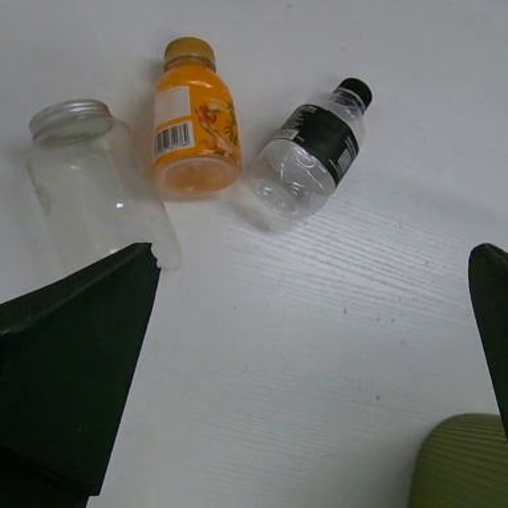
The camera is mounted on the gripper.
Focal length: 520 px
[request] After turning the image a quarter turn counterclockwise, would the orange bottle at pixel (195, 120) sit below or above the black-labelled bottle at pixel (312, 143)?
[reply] below
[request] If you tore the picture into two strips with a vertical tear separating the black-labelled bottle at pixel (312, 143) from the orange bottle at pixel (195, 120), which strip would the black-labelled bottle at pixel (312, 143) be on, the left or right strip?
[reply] right
